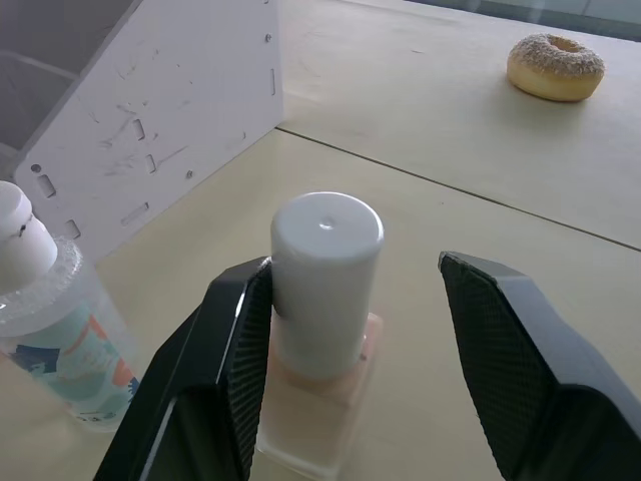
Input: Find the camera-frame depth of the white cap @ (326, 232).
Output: Approx. 8.7 cm
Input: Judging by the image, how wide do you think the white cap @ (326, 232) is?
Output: Approx. 2.3 cm
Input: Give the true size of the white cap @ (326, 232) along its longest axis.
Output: Approx. 4.9 cm
